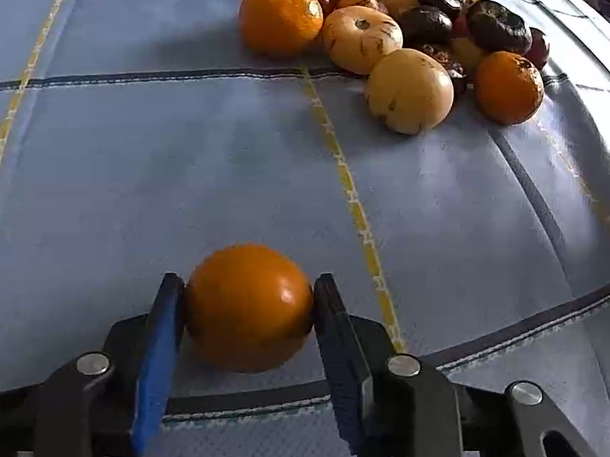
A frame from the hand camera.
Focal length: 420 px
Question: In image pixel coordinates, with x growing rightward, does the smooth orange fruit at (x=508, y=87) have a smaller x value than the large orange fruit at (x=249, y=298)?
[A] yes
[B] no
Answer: [B] no

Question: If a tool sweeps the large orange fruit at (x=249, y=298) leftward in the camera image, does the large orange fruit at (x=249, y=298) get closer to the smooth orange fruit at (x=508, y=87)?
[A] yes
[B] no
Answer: [B] no

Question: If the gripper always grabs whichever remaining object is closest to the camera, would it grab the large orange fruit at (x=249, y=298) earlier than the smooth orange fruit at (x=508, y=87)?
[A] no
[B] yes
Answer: [B] yes

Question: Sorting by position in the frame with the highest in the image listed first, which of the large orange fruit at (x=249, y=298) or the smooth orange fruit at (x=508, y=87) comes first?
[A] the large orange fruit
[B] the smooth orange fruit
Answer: [B] the smooth orange fruit

